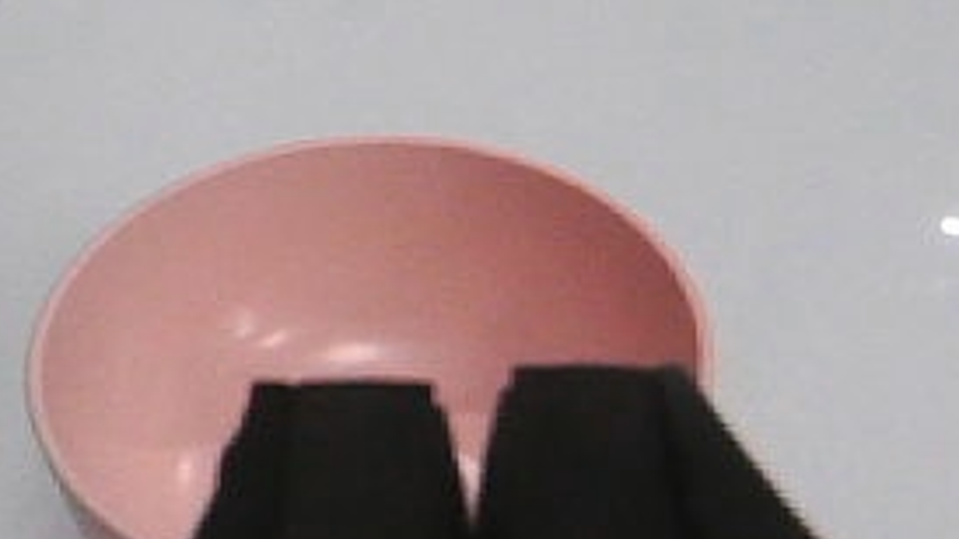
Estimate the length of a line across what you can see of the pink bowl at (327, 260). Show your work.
Actual size: about 14.0 cm
Edge pixels: (38, 422), (650, 233)
Apparent size = sqrt((650 - 38)^2 + (422 - 233)^2) = 641 px
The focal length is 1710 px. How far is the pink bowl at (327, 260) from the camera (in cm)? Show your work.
Distance = focal length * actual size / apparent size = 1710 * 14.0 / 641 = 37.3 cm
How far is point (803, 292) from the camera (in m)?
0.444
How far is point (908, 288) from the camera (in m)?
0.446
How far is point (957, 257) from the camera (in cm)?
45.6
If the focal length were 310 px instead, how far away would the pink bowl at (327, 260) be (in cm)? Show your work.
Distance = focal length * actual size / apparent size = 310 * 14.0 / 641 = 6.8 cm
